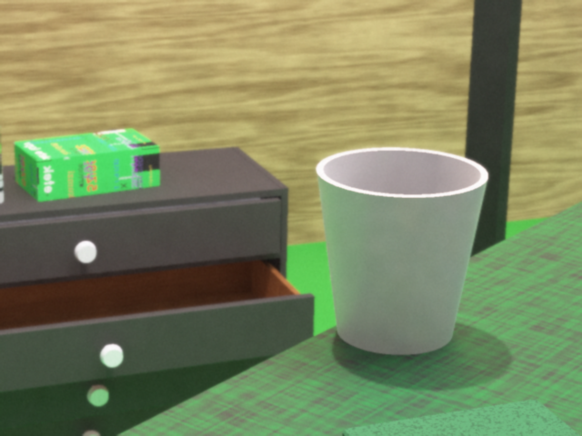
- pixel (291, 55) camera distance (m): 2.99
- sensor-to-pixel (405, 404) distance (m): 0.66
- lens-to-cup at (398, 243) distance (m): 0.68
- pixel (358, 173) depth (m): 0.74
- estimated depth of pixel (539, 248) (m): 0.87
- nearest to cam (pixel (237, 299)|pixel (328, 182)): pixel (328, 182)
